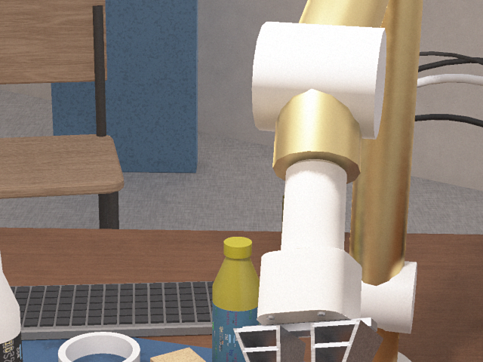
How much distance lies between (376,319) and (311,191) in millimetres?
442

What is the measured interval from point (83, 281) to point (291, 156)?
78.8cm

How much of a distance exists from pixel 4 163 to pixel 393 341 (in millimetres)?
1742

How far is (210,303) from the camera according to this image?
1.33 metres

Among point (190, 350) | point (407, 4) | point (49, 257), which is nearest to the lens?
point (407, 4)

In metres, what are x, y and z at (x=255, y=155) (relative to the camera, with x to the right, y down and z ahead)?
(0.057, -0.102, 4.268)

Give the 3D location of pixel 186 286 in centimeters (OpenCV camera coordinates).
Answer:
(-7.2, 13.8, 137.3)

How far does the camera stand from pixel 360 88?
0.69 meters

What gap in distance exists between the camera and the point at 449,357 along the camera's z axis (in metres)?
1.24

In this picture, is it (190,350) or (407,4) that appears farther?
(190,350)

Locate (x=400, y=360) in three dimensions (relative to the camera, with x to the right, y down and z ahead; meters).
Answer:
(0.175, 0.197, 1.159)

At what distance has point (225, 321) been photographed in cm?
112.5

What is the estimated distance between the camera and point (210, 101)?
4.51 m

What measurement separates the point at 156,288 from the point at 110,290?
0.195ft

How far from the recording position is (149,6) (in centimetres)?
383.4

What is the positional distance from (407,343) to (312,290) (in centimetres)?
66.1

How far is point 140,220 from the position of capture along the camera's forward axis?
3.57 metres

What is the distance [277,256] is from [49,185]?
1.92m

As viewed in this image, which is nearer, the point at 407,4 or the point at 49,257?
the point at 407,4

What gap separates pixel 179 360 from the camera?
114.3cm

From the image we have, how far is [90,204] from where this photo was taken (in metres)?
3.71

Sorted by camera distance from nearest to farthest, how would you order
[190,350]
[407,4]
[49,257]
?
[407,4]
[190,350]
[49,257]
